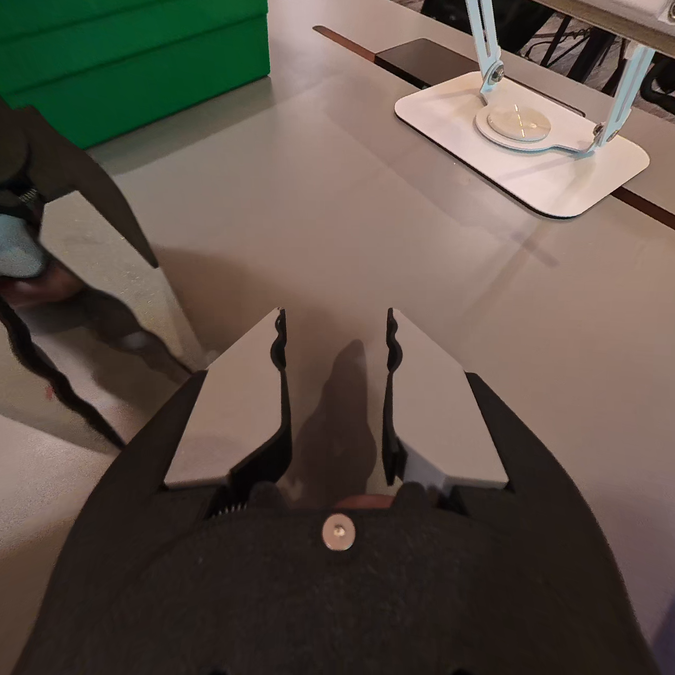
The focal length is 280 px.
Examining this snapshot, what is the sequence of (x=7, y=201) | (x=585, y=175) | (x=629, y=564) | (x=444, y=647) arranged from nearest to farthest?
(x=444, y=647) → (x=7, y=201) → (x=629, y=564) → (x=585, y=175)

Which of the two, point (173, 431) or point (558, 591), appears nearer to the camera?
point (558, 591)

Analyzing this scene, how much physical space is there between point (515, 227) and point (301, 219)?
17.9 cm

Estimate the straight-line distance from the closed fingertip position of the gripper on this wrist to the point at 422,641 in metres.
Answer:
0.128

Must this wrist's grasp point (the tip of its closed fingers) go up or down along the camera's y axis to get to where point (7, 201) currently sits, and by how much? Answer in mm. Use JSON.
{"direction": "up", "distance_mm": 38}

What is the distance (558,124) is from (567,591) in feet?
1.368

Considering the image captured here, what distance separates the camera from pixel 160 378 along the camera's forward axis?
17.0 centimetres

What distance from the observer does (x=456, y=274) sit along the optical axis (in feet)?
0.698

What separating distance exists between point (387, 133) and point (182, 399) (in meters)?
0.329

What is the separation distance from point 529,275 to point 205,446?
241 millimetres

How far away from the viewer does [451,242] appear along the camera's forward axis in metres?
0.228

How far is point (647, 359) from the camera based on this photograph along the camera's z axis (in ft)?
0.607

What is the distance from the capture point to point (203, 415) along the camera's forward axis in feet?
0.251

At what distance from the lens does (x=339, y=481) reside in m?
0.148

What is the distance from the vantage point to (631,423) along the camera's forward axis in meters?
0.165

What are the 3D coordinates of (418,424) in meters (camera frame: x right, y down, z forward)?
(0.021, 0.023, 0.074)

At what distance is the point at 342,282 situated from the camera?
0.206 metres

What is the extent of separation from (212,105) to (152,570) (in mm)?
408

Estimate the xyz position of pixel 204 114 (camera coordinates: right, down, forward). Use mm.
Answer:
(-142, -238, 302)

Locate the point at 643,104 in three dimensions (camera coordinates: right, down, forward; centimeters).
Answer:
(196.4, -149.5, 181.5)

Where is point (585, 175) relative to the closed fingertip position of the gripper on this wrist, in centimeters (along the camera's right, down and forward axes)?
(23.3, -13.7, 11.3)

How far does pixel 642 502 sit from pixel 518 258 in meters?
0.166

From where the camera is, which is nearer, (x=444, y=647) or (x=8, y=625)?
(x=444, y=647)

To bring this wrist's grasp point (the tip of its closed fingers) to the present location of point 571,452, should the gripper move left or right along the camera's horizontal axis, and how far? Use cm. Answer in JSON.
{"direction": "right", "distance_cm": 13.0}

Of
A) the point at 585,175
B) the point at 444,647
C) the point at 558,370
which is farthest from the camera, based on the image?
the point at 585,175

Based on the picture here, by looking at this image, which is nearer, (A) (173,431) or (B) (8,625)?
(A) (173,431)

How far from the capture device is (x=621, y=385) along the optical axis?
0.176 metres
